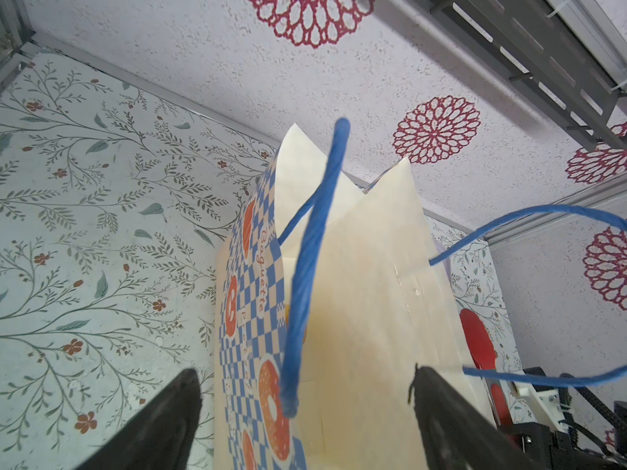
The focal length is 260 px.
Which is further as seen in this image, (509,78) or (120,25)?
(120,25)

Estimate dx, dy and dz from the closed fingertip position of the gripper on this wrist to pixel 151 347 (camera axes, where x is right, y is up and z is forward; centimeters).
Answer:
(-20.0, -8.2, 23.2)

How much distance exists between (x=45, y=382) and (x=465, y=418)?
0.39 m

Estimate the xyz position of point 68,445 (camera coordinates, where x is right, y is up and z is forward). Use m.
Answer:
(-0.249, -0.202, 0.265)

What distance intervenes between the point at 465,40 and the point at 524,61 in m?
0.07

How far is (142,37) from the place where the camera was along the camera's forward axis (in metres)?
0.43

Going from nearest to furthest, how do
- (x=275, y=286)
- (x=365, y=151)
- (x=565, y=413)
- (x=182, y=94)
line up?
(x=275, y=286), (x=565, y=413), (x=182, y=94), (x=365, y=151)

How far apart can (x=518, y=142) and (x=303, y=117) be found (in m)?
0.47

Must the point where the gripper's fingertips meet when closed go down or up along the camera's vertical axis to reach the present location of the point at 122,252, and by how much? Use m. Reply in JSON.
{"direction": "up", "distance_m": 0.029}

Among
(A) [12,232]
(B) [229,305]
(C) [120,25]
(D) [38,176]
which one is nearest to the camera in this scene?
(B) [229,305]

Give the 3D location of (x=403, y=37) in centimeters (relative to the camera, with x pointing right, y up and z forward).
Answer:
(14.3, 29.7, 42.0)

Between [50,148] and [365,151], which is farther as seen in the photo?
[365,151]

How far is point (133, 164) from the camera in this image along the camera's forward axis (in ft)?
1.32

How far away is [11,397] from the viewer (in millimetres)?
258

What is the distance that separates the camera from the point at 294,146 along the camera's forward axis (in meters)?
0.21

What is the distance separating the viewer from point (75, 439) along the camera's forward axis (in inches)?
10.56

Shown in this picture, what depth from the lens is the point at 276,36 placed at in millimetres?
425

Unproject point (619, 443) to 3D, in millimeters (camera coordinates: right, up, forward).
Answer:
(365, -231, 320)

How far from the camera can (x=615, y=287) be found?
615 millimetres

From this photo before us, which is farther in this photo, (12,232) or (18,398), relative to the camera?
(12,232)

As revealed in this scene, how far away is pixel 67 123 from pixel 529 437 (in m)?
0.75

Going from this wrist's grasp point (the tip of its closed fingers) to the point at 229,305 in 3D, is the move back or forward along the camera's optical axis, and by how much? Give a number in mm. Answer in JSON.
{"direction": "forward", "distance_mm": 145}

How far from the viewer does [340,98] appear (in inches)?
20.17

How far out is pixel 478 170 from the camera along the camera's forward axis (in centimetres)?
65.4

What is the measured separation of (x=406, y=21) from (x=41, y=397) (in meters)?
0.64

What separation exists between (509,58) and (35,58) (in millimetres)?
701

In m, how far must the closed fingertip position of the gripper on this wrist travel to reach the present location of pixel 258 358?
0.09
